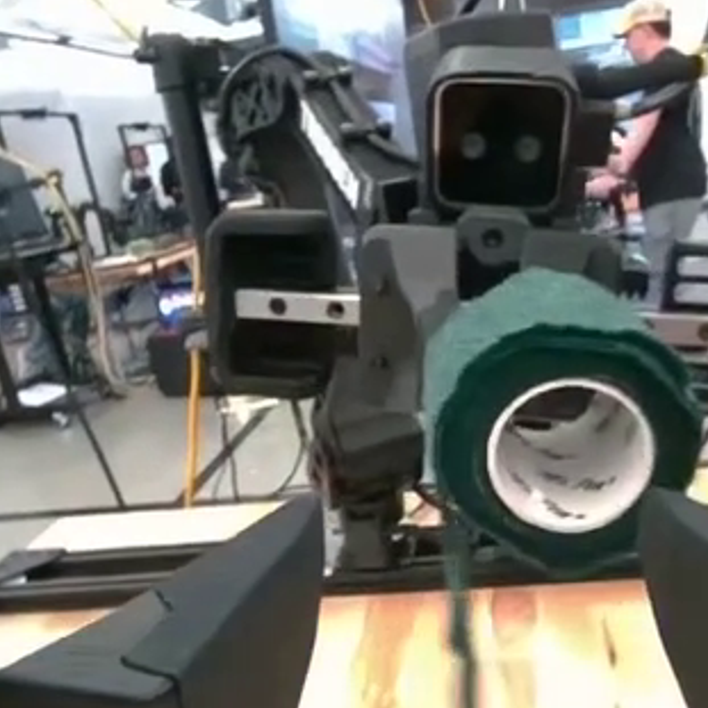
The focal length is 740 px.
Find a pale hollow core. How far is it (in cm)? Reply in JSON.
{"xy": [567, 467], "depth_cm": 15.0}
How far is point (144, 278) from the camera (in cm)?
473.1
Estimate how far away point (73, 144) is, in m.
4.936
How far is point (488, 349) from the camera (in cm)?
12.6
